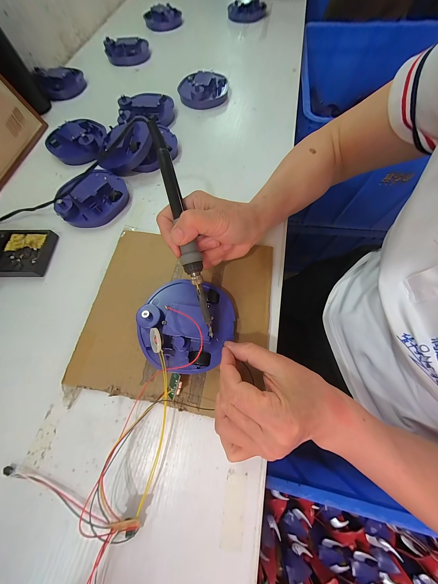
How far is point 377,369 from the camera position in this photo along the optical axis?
0.815 ft

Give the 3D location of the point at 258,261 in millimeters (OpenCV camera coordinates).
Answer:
(56, -42, 265)

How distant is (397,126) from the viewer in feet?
0.680

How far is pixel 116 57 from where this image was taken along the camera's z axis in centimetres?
46.8

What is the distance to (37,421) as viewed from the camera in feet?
0.688

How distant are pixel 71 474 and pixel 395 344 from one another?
0.394 m

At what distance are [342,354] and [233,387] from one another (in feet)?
0.729

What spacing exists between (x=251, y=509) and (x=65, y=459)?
0.192 meters

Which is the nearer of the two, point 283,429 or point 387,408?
point 283,429

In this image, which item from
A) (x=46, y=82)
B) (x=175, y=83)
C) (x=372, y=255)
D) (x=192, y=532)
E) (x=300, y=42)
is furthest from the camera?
(x=175, y=83)

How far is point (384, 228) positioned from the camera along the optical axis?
0.690 m

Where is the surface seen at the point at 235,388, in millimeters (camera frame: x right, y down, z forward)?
(13, 78, 156)

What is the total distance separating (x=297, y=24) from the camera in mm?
619

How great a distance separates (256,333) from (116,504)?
0.216 metres

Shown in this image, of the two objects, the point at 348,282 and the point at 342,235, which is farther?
the point at 342,235

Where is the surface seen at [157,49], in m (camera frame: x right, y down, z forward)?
(-0.177, -0.700, 0.552)

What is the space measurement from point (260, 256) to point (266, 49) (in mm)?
696

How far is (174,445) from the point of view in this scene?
7.81 inches

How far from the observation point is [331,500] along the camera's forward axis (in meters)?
0.281

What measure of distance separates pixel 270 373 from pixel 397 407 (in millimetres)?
198

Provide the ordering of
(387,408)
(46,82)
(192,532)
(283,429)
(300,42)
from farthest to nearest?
(300,42) > (46,82) > (387,408) > (192,532) > (283,429)

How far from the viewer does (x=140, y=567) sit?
0.168 m

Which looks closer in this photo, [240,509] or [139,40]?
[240,509]
